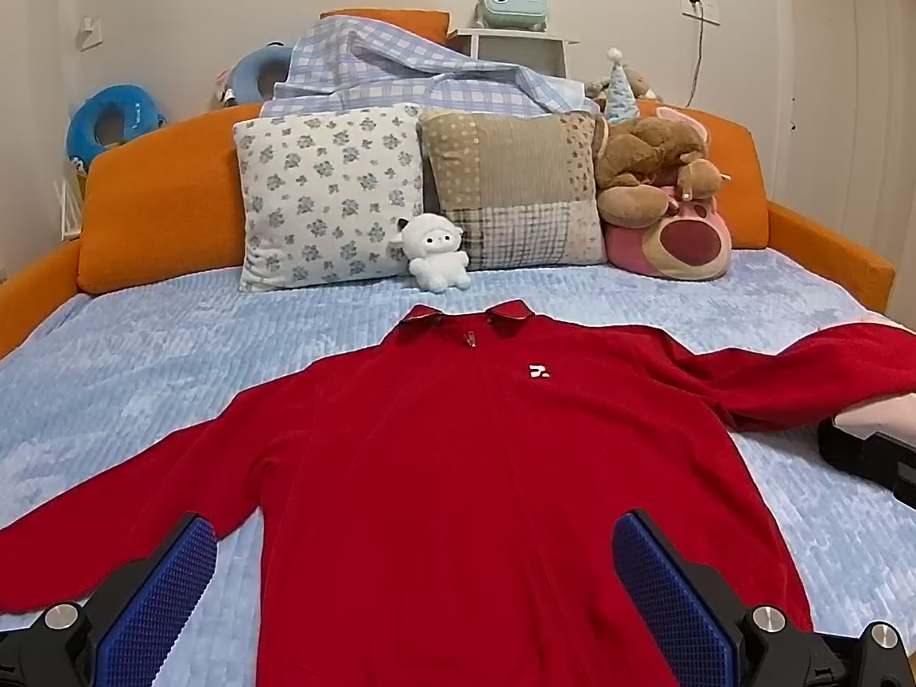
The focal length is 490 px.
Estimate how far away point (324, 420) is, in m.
0.593
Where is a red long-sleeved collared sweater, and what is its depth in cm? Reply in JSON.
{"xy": [467, 514], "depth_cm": 44.3}
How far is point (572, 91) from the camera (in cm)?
107.8
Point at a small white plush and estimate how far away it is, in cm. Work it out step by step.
Pixel: (436, 252)
Endpoints: (407, 258), (460, 247)
Apparent size = √((460 - 407)² + (258 - 247)²) = 54 px
True size ≈ 11.2 cm
Depth = focal length · true size / apparent size = 490 · 11.2 / 54 = 101.6 cm
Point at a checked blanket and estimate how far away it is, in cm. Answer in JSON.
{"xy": [405, 69], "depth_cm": 107.1}
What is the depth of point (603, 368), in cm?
61.7
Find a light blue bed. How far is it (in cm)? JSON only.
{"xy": [102, 386], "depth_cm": 72.2}
